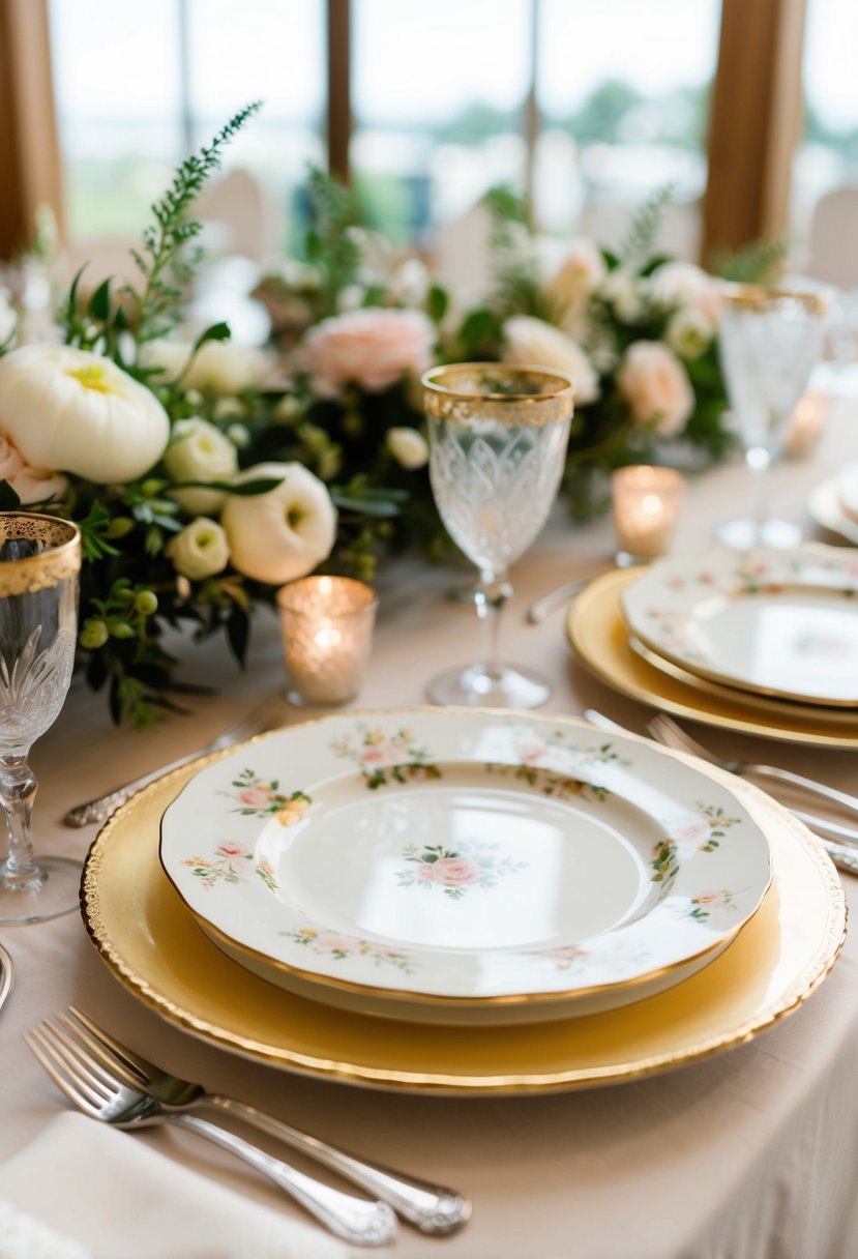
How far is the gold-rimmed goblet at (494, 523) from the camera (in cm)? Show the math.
Edge pixels: (496, 364), (496, 706)
Real size ≈ 26.3 cm
Size in the image = 706 − 364 = 342 px
Focal length ≈ 1220 px
Distance = focal length × real size ÷ size in the image = 1220 × 26.3 ÷ 342 = 93.8 cm
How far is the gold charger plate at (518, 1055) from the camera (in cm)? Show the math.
Edge pixels: (81, 912), (849, 921)
Real size ≈ 34.5 cm
Size in the image = √((849 − 81)² + (921 − 912)²) = 768 px
Distance = focal length × real size ÷ size in the image = 1220 × 34.5 ÷ 768 = 54.8 cm
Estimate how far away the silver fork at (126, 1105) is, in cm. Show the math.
Edge pixels: (30, 1030), (379, 1246)
Real size ≈ 17.3 cm
Size in the image = √((379 − 30)² + (1246 − 1030)²) = 410 px
Distance = focal length × real size ÷ size in the image = 1220 × 17.3 ÷ 410 = 51.5 cm
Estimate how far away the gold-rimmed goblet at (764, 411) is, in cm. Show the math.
Edge pixels: (775, 289), (747, 549)
Real size ≈ 27.7 cm
Size in the image = √((775 − 747)² + (549 − 289)²) = 262 px
Distance = focal length × real size ÷ size in the image = 1220 × 27.7 ÷ 262 = 129.0 cm
